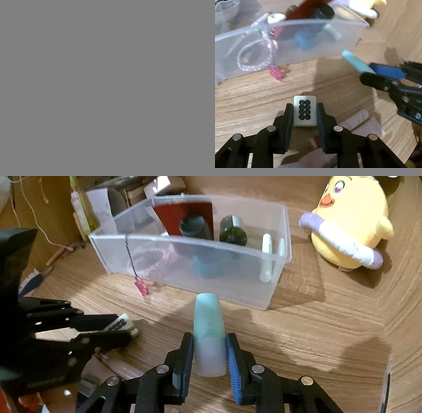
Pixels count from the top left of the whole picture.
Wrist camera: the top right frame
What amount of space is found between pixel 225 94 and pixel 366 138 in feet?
0.55

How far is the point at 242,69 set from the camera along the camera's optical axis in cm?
13.1

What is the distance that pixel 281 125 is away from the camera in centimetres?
8.5

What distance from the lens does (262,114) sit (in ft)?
0.40

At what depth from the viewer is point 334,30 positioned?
0.15m

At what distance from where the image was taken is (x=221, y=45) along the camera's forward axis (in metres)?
0.08

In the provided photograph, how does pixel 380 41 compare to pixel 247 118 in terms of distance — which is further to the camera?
pixel 380 41

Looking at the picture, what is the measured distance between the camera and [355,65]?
0.486 ft

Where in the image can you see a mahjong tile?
(305, 111)

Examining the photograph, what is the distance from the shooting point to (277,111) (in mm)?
129

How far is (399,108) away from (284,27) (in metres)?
0.14

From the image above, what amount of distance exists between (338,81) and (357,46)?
126mm

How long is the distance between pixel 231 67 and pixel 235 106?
50 millimetres

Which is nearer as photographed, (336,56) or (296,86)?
(296,86)

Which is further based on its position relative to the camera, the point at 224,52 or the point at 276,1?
the point at 276,1

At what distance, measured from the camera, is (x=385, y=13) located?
28.2 cm

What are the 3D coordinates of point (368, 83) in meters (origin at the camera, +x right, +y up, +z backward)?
(0.065, 0.000, -0.139)

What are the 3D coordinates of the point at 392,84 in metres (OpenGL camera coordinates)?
(0.082, -0.002, -0.109)
